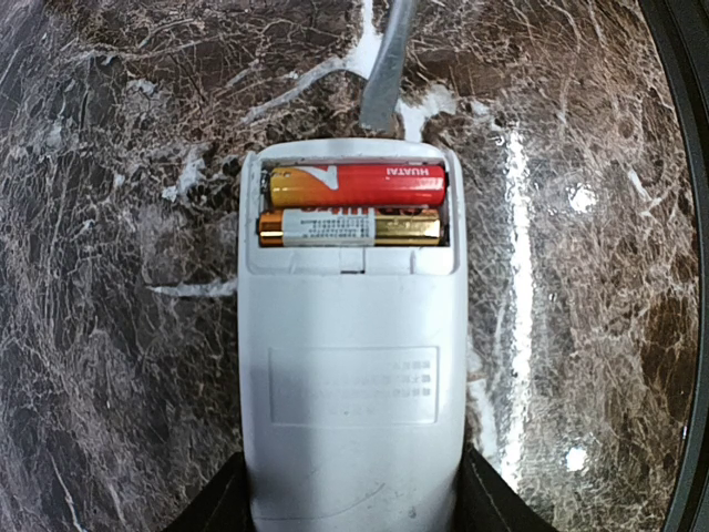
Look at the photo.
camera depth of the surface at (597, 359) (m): 0.091
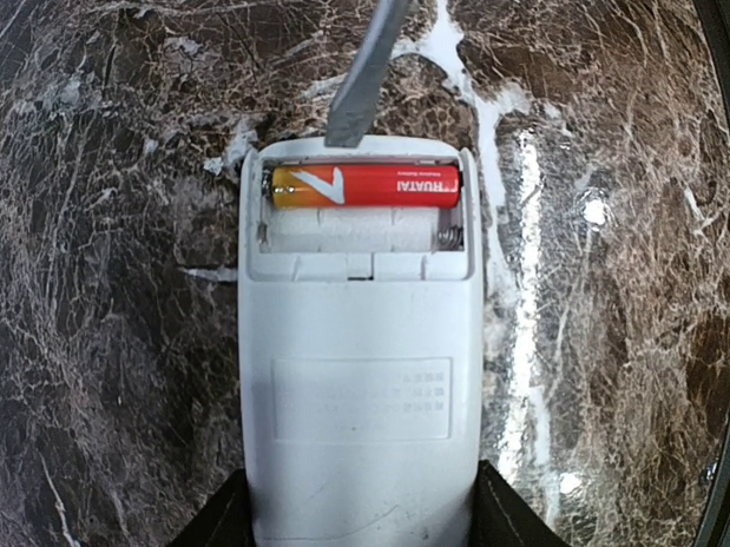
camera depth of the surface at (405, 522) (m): 0.079
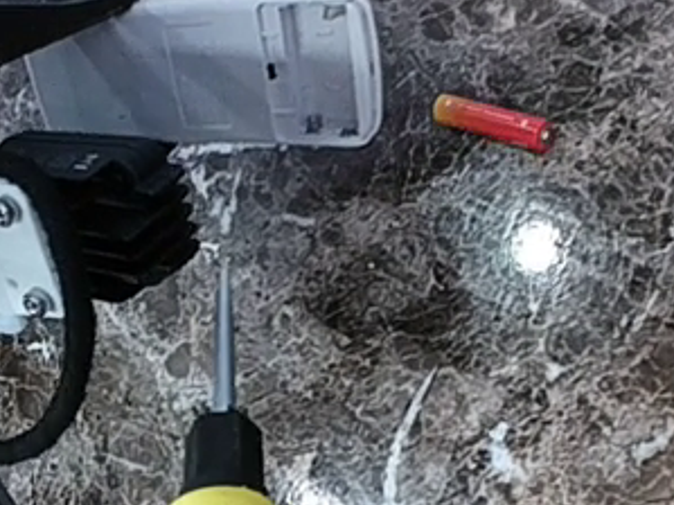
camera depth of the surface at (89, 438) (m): 0.351
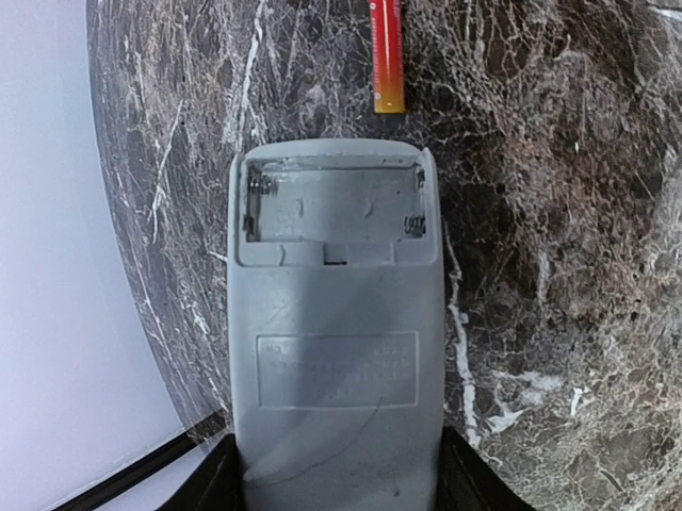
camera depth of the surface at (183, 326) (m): 0.356
